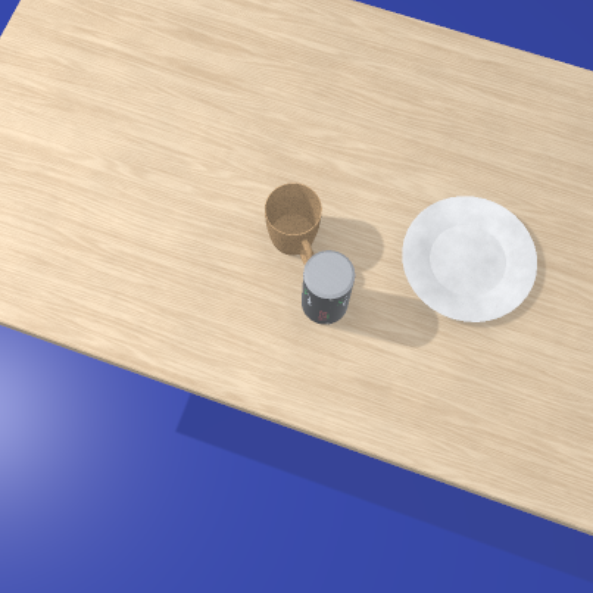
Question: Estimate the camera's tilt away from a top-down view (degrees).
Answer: 19

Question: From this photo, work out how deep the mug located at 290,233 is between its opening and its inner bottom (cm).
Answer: 8

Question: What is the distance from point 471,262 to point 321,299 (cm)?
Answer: 26

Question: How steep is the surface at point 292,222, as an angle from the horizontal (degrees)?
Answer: 1

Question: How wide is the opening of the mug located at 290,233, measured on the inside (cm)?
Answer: 7

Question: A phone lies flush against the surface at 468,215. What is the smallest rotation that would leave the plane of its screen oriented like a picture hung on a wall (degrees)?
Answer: 73

